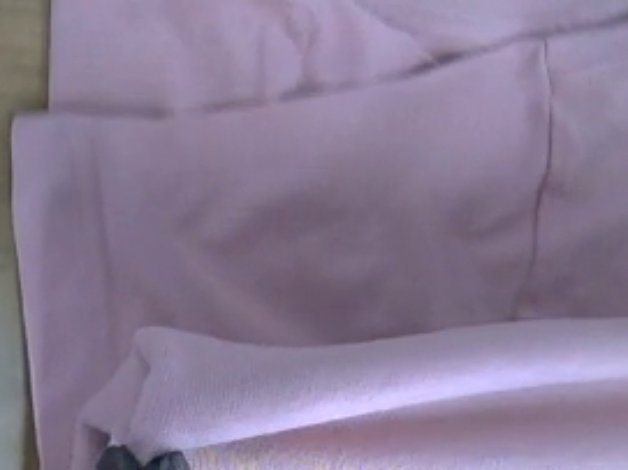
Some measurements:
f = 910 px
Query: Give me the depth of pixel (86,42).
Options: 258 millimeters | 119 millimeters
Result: 258 millimeters
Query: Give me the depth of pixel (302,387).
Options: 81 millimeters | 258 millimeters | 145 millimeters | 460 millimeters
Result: 145 millimeters
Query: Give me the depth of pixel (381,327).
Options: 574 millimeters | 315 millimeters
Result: 315 millimeters
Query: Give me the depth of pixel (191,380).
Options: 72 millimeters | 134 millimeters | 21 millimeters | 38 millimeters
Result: 134 millimeters
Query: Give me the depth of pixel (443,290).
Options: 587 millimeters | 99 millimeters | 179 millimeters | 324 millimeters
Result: 324 millimeters
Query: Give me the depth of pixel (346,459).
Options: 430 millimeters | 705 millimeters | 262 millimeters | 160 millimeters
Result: 160 millimeters
